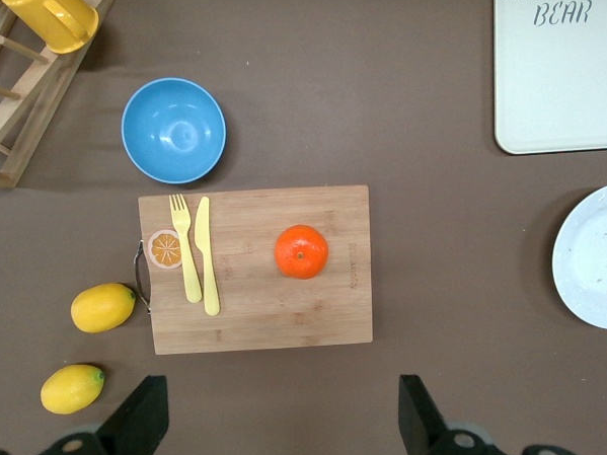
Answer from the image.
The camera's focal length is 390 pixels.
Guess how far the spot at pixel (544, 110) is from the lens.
56.7 centimetres
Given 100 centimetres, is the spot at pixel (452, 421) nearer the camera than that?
Yes
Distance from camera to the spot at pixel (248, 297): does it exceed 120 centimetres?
No
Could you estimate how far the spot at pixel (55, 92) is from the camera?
54.7 centimetres
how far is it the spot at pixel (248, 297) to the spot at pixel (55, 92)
39.2 centimetres
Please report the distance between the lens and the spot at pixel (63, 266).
58.3 centimetres
